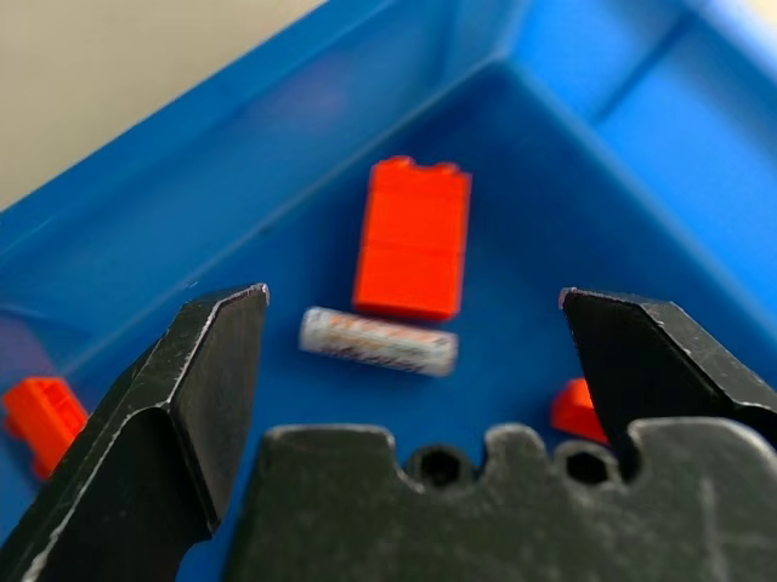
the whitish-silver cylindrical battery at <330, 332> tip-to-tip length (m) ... 0.05
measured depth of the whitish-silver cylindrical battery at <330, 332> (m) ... 0.16
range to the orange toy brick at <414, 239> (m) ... 0.17
